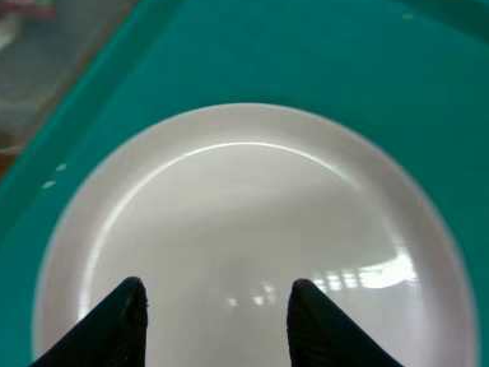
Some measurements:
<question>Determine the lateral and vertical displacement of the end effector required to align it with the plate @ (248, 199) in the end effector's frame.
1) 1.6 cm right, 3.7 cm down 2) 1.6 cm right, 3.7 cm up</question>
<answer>1</answer>
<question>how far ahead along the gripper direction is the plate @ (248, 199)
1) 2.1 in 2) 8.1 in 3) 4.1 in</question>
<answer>3</answer>
